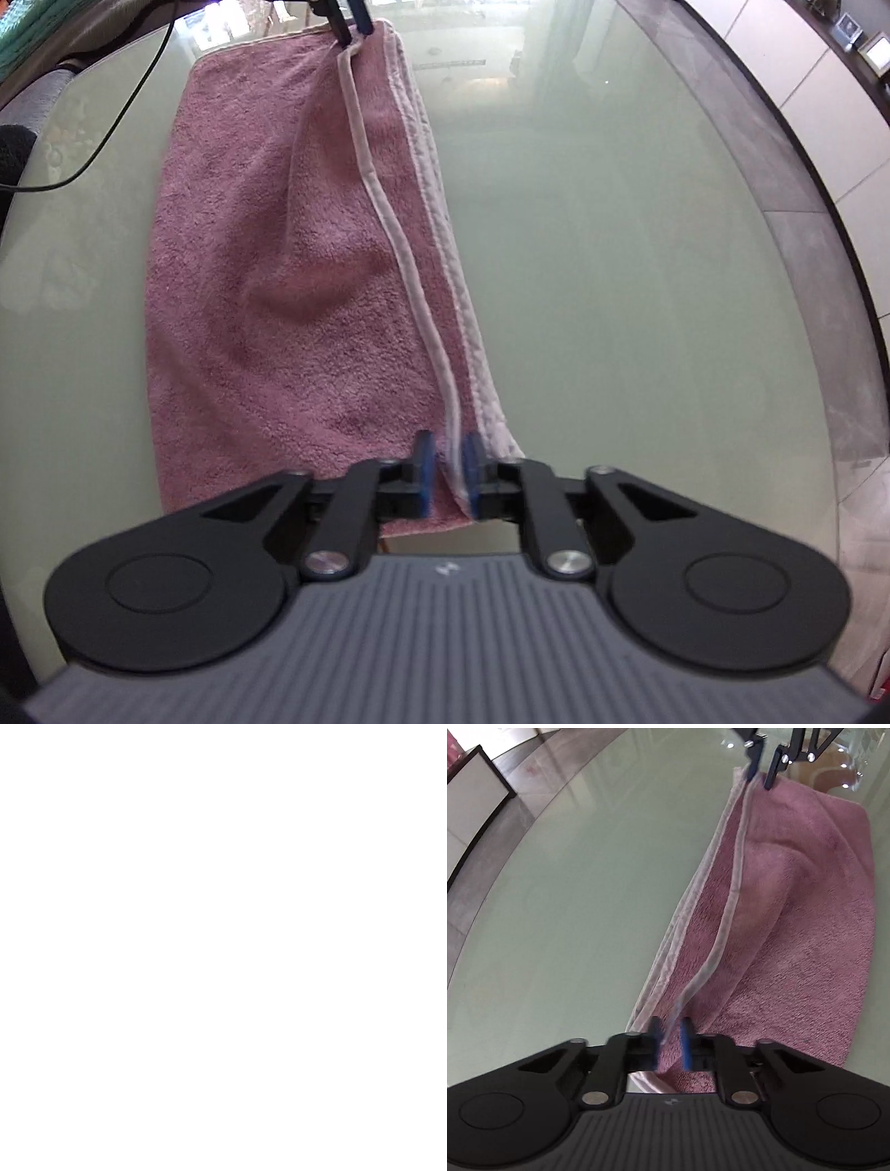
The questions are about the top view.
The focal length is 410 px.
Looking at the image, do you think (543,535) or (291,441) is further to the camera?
(291,441)

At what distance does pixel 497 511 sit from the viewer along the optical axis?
0.094 metres

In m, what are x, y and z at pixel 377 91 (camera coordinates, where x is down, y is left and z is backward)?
(-0.126, 0.035, -0.169)

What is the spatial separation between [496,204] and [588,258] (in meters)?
0.056

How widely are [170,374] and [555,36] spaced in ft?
1.147

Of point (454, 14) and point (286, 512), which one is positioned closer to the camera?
point (286, 512)

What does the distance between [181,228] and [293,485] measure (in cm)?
15.7

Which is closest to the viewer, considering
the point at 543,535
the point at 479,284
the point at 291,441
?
the point at 543,535

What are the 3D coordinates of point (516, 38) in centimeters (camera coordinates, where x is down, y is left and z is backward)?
(-24.3, -5.1, -24.9)

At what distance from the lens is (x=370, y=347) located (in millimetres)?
143

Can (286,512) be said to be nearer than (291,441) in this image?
Yes

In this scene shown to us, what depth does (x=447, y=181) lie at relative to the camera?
0.214m

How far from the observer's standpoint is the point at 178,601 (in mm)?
42

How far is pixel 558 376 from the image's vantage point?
19.2 cm

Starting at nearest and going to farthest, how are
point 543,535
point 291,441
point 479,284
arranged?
point 543,535 → point 291,441 → point 479,284

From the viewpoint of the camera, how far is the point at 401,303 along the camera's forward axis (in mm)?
146

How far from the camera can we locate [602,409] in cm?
18.9

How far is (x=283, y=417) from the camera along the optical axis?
13.7 cm

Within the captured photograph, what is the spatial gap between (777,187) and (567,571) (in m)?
1.464

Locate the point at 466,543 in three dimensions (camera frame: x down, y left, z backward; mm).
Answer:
(79, -7, -162)

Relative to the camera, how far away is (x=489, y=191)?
8.43 inches

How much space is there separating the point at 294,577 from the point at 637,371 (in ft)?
0.606

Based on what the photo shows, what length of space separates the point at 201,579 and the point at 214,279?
0.144m
